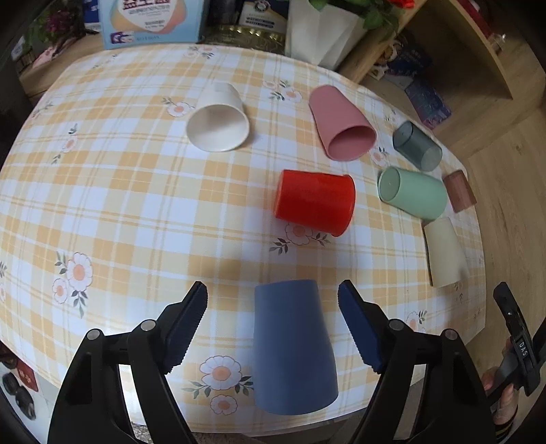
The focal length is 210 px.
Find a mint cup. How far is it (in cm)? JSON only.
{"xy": [419, 195], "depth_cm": 23.5}
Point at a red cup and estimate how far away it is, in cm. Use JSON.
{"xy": [317, 201], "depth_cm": 17.7}
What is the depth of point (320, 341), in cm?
12.5
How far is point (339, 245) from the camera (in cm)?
23.0
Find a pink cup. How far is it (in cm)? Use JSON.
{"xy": [347, 136], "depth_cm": 26.7}
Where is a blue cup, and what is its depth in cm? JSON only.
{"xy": [294, 376], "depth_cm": 10.6}
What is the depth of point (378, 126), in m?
0.341
